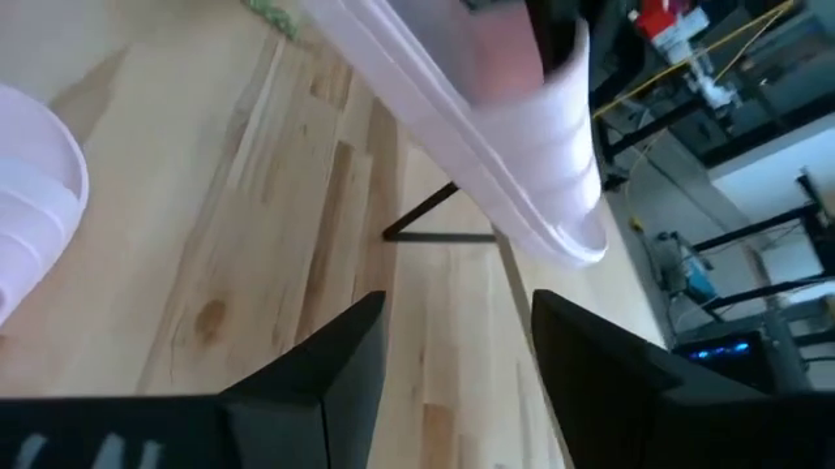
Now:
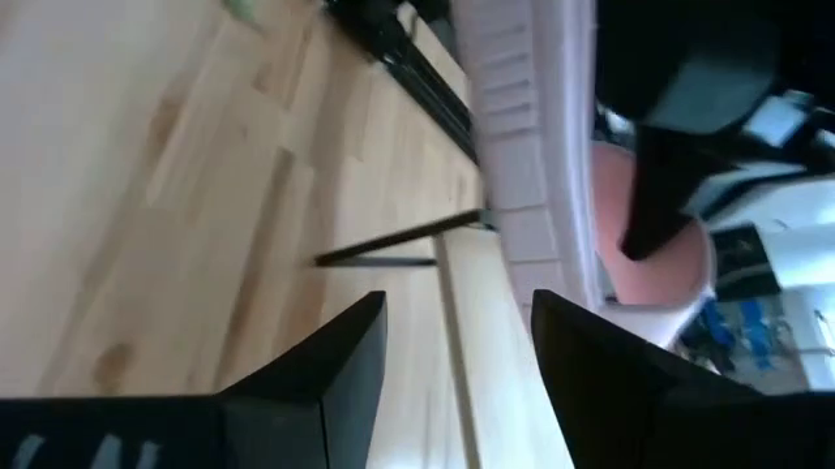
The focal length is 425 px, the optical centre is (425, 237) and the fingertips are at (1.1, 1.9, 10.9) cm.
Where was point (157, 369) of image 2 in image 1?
[247, 322]
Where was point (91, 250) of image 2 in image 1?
[188, 227]
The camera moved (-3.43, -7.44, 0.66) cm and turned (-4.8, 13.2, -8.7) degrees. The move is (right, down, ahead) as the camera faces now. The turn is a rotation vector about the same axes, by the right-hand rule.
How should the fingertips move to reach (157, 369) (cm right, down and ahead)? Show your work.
In image 1: (247, 322)
Lens distortion: small
Without the rotation = (247, 322) rotated by (4.8, -13.2, 8.7) degrees = (110, 255)
Disparity in y = 255 - 369 = -114 px
Pixels from centre = 255 - 237 = 18 px
Depth = (focal length * move down - pixels from centre * move ahead) / disparity = (425 * (-7.44) - 18 * 0.66) / (-114) = (-3162 - 11.88) / (-114) = -3173.88 / (-114) = 27.8 cm
Right of the camera ~ -17.8 cm
Down from the camera ~ 8.8 cm
Offset = (right, down, depth) - fingertips = (-17.8, 8.8, 27.8) - (1.1, 1.9, 10.9) = (-18.9, 6.9, 16.9) cm
Between the fingers? no
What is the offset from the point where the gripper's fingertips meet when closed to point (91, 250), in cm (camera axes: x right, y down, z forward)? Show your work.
In image 1: (188, 227)
Lens distortion: small
Without the rotation = (188, 227) rotated by (4.8, -13.2, 8.7) degrees = (43, 135)
Disparity in y = 135 - 250 = -115 px
Pixels from centre = 135 - 237 = -102 px
Depth = (focal length * move down - pixels from centre * move ahead) / disparity = (425 * (-7.44) - (-102) * 0.66) / (-115) = (-3162 - (-67.32)) / (-115) = -3094.68 / (-115) = 26.9 cm
Right of the camera ~ -21.4 cm
Down from the camera ~ 0.9 cm
Offset = (right, down, depth) - fingertips = (-21.4, 0.9, 26.9) - (1.1, 1.9, 10.9) = (-22.5, -1.0, 16.0) cm
Between the fingers? no
